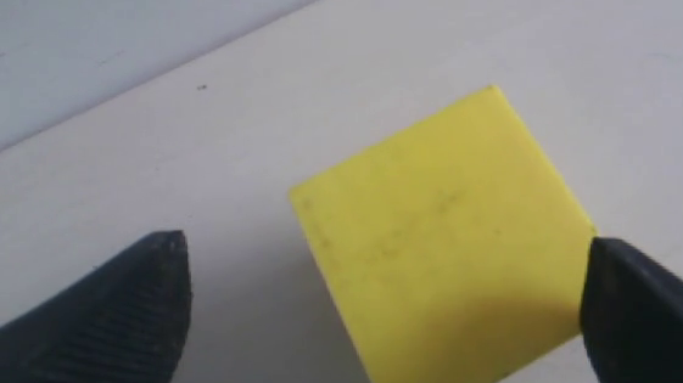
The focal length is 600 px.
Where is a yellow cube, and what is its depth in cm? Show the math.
Position in the image: (447, 234)
Endpoints: (393, 136), (515, 369)
Size in the image = sqrt((515 - 393)**2 + (369 - 136)**2) = 263 px
Physical size ~ 5.8 cm
Depth = focal length * physical size / size in the image = 600 * 5.8 / 263 = 13.2 cm
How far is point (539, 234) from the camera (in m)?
0.13
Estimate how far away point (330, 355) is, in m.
0.18
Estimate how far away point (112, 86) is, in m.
0.22
